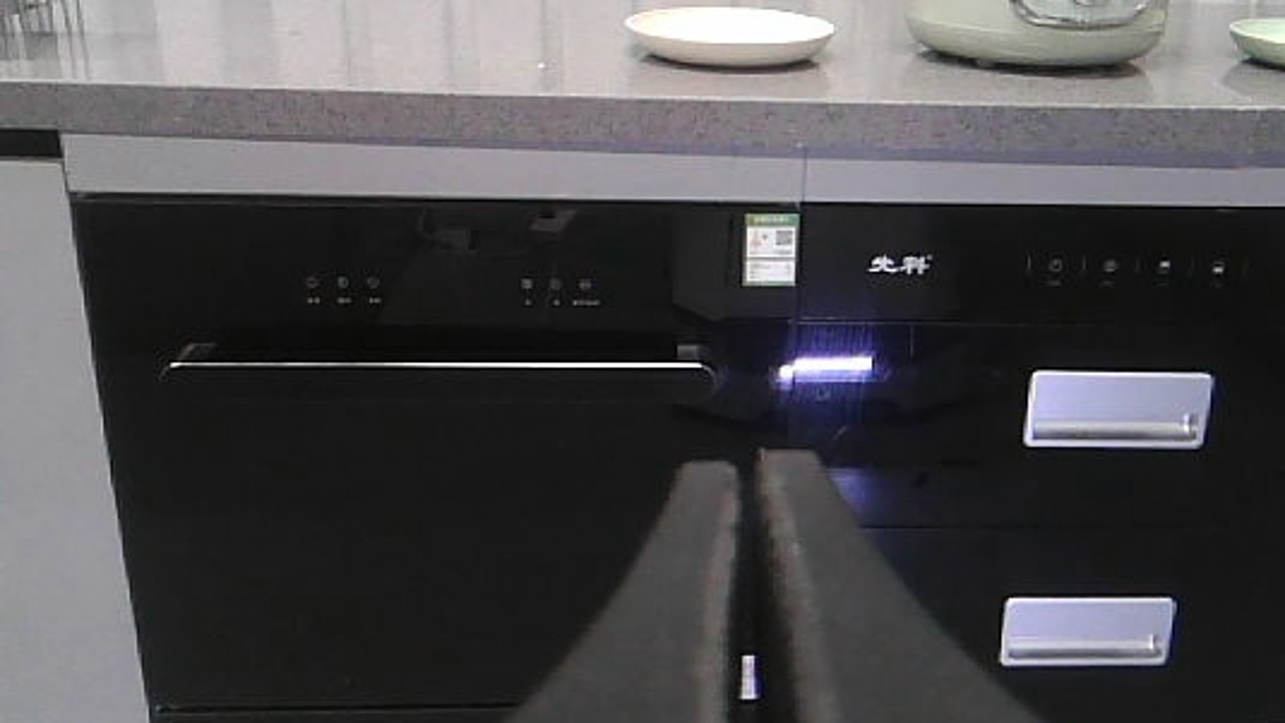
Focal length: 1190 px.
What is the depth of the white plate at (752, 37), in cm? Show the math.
Physical size ≈ 17.2 cm
Opposite edges: (635, 37), (829, 37)
Size in the image = 829 − 635 = 194 px
Distance = focal length × physical size ÷ size in the image = 1190 × 17.2 ÷ 194 = 105.5 cm
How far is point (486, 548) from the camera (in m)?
1.069
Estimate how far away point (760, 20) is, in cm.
118.1
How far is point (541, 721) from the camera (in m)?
0.073
